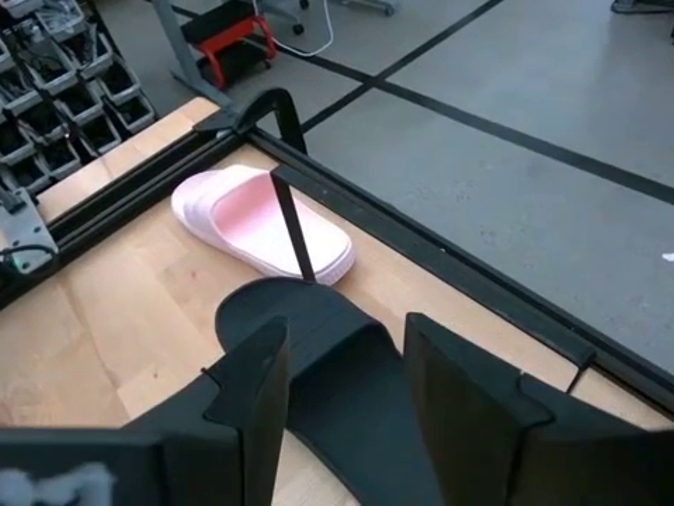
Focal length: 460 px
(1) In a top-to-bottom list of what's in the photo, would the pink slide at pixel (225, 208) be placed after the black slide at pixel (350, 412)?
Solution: No.
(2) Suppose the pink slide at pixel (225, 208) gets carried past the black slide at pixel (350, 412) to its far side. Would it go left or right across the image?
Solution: Right.
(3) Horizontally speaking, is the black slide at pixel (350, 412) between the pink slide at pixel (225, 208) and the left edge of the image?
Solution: No.
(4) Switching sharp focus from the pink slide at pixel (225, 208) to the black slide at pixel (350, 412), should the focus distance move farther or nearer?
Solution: Nearer.
